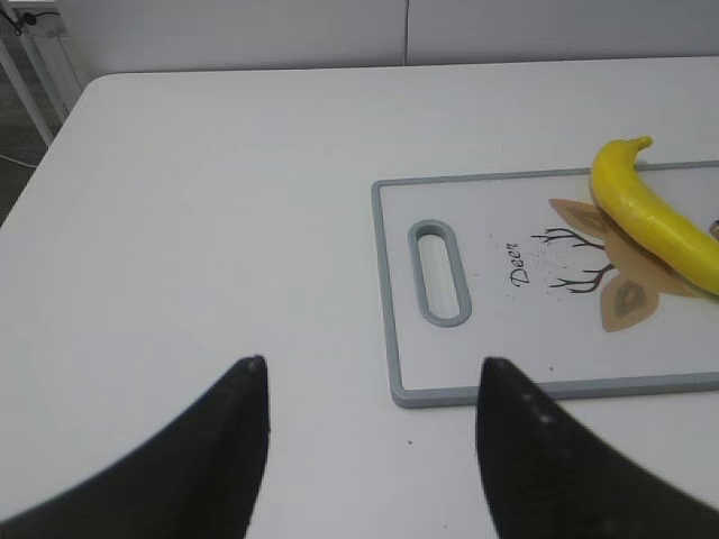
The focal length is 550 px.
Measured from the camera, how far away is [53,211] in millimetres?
512

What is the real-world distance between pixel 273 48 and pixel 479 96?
251 mm

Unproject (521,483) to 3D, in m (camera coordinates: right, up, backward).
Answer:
(0.026, -0.038, -0.093)

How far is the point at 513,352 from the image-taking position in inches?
15.51

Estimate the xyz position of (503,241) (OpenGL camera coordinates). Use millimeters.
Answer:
(119, 9, -466)

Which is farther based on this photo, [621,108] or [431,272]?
[621,108]

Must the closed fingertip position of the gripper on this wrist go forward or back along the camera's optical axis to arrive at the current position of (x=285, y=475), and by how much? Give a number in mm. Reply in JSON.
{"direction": "forward", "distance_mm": 225}

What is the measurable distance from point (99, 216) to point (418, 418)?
342 millimetres

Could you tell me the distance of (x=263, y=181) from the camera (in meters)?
0.534

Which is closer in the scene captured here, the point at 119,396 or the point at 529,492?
the point at 529,492

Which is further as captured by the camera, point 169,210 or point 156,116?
point 156,116

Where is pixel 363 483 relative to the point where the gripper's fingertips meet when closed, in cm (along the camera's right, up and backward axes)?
(-0.2, -10.9, -22.0)

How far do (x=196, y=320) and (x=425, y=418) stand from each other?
18.8 cm

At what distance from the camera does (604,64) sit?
0.664 metres

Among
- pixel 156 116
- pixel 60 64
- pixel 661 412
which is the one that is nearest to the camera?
pixel 661 412

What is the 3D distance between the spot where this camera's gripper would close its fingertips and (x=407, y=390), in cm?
26.4

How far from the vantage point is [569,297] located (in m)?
0.426

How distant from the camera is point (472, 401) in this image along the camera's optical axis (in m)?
0.371

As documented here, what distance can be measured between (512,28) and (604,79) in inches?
4.79

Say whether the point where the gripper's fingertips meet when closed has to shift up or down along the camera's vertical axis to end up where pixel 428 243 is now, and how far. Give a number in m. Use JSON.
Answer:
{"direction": "up", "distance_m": 0.041}

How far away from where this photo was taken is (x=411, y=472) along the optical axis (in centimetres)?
34.4

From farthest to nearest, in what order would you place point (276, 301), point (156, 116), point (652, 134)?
point (156, 116)
point (652, 134)
point (276, 301)

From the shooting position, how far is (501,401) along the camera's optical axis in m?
0.102

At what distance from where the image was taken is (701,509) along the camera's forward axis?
0.224 ft

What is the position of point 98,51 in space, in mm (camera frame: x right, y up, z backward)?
(-313, 239, -657)

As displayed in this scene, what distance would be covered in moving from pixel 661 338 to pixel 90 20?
658mm

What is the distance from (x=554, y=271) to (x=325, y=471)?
23.6 centimetres
